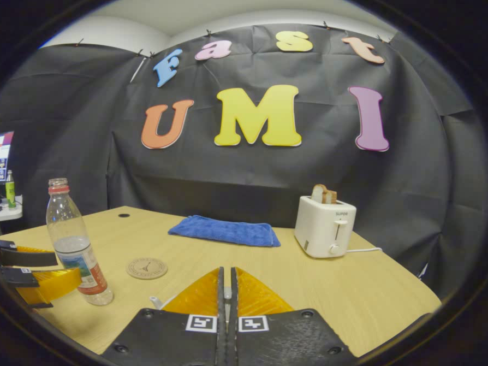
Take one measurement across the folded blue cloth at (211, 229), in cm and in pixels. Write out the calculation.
True size ≈ 36.0 cm
Opposite edges: (176, 225), (277, 237)
Apparent size = √((277 − 176)² + (237 − 225)²) = 102 px
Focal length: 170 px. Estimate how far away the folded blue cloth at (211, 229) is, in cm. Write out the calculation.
Depth = focal length × true size / apparent size = 170 × 36.0 / 102 = 60.0 cm
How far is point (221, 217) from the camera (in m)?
0.730
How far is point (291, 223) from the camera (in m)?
0.654
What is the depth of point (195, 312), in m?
0.075
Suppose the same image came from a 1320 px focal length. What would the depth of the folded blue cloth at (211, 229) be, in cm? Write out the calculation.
Depth = focal length × true size / apparent size = 1320 × 36.0 / 102 = 465.9 cm
